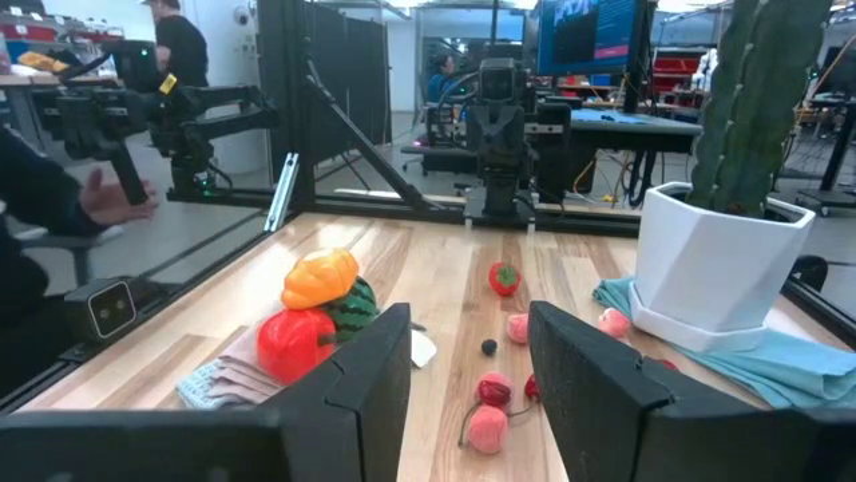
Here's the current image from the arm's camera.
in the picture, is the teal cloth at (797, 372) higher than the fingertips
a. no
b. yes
a
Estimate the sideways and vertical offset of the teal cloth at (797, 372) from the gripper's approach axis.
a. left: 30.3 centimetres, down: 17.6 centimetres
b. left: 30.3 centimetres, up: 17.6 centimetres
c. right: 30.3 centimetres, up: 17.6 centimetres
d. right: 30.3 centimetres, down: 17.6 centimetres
d
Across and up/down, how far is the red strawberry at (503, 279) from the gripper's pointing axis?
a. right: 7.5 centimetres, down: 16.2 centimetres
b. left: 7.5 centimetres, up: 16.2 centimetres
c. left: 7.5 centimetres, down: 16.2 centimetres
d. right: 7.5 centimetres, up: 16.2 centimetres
a
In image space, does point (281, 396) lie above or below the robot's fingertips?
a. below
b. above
a
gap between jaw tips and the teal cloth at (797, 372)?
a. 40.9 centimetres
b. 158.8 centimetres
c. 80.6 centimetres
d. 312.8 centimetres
a
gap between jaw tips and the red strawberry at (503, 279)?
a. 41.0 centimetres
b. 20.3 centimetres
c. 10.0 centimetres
a
